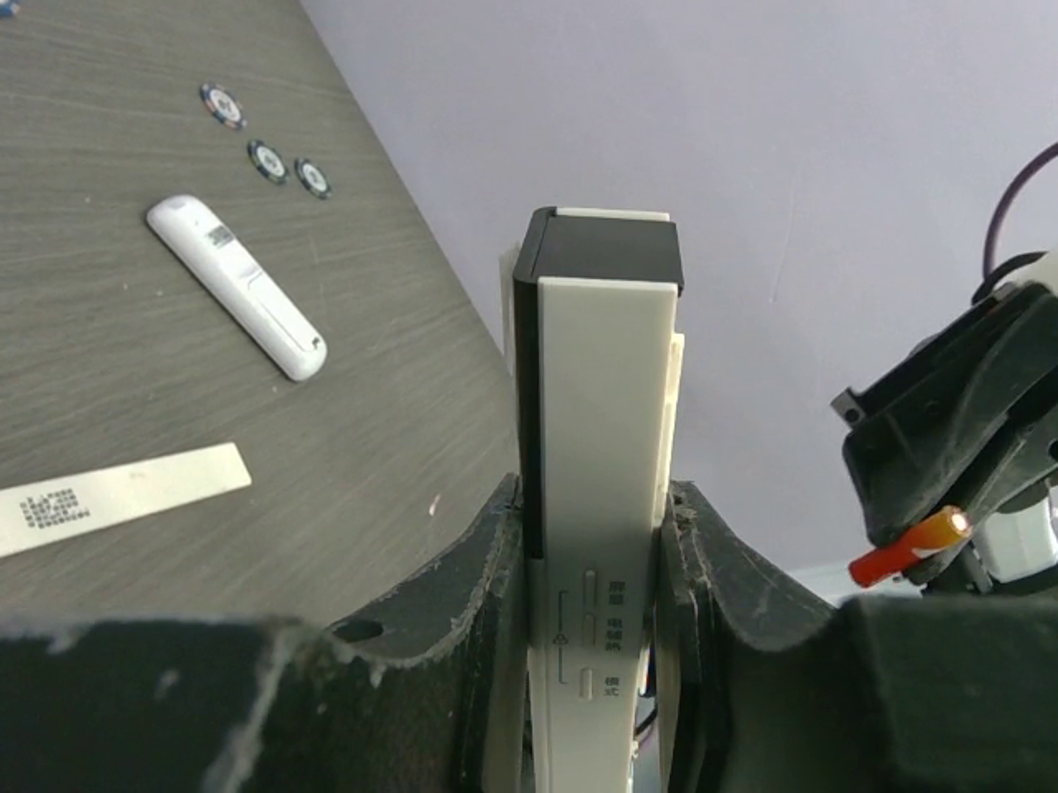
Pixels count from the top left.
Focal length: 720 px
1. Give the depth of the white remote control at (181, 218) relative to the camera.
Around 45.7 cm
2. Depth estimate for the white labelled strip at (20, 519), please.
Around 30.9 cm
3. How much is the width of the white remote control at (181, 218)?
Around 3.8 cm
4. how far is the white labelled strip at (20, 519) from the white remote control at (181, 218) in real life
Around 22.6 cm
